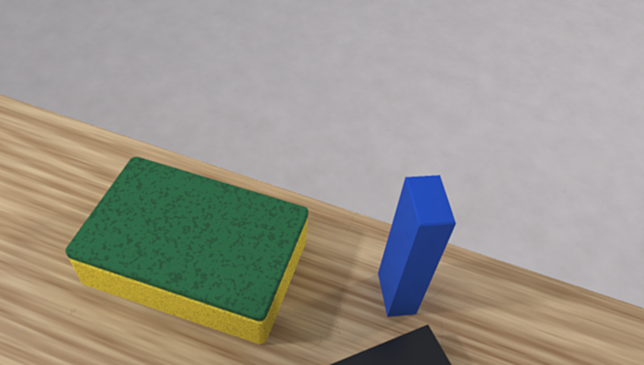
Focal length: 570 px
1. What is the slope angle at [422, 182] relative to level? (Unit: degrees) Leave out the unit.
0
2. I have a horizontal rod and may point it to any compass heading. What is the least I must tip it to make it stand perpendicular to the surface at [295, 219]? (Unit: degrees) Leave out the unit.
90
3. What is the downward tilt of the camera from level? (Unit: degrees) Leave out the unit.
51
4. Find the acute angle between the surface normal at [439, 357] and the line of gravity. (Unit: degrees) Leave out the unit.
0
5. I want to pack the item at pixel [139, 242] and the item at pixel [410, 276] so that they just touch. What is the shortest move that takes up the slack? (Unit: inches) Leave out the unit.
1.9
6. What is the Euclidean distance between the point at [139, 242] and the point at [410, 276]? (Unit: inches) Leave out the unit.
5.8
